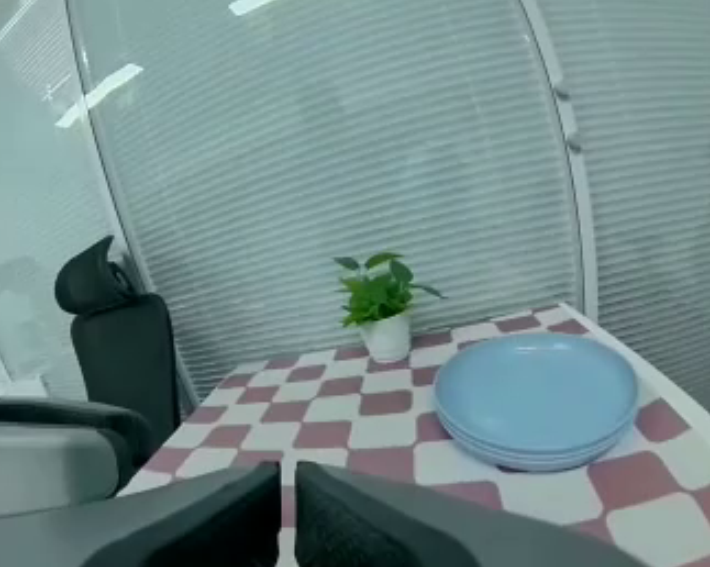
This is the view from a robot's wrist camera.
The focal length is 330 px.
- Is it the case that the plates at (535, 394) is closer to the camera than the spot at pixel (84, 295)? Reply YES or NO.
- YES
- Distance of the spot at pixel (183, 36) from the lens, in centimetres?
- ~64.2 centimetres
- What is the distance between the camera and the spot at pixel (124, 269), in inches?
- ~31.0 inches
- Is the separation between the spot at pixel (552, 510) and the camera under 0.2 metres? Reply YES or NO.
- NO
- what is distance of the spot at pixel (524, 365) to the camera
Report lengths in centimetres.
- ~47.9 centimetres
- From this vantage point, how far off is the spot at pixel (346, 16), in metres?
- ~0.619 metres
